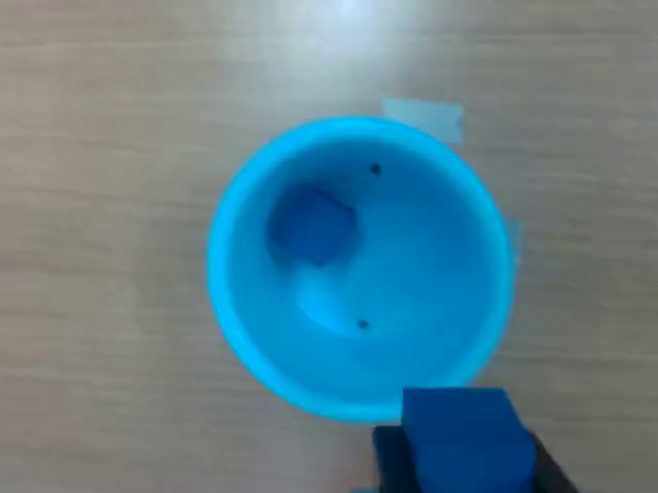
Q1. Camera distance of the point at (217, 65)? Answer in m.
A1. ~0.277m.

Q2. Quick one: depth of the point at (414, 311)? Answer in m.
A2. ~0.272m.

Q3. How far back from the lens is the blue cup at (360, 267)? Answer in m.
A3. ~0.274m.

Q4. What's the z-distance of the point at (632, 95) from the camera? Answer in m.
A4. ~0.253m.

